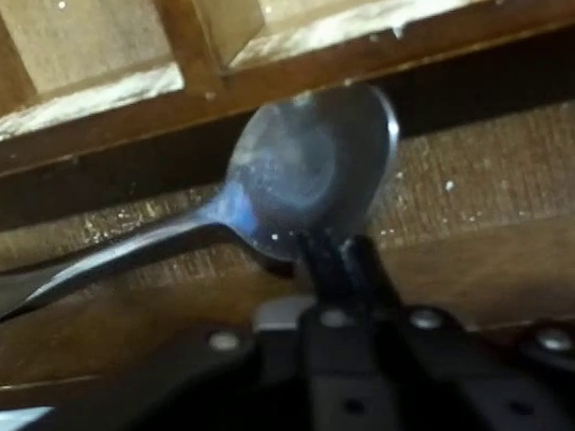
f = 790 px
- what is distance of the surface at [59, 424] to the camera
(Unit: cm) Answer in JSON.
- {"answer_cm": 9.9}
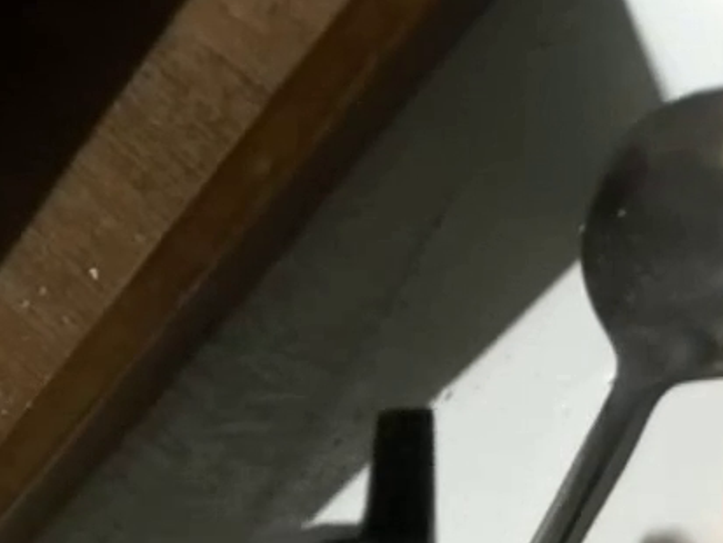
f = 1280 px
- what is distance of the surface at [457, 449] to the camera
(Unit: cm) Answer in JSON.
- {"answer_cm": 23.4}
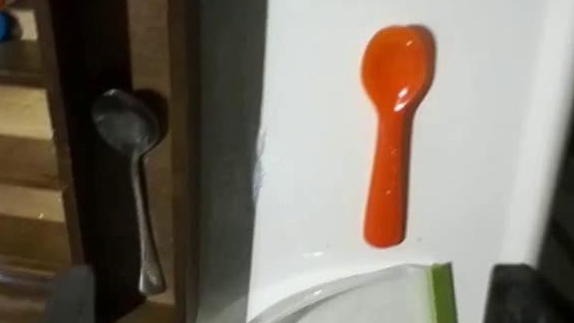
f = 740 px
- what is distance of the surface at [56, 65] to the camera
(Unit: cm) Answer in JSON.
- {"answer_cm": 37.7}
